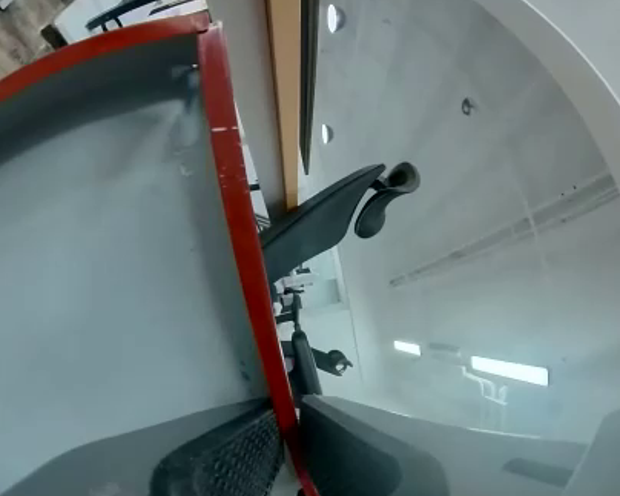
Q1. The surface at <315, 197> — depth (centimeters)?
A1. 51.8 cm

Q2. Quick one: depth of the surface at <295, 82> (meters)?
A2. 0.231 m

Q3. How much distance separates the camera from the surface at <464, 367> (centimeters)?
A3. 253.7 cm

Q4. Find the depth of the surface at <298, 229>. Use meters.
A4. 0.528 m

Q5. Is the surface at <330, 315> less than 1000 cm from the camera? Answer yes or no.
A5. yes

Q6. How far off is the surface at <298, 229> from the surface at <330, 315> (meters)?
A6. 5.281 m

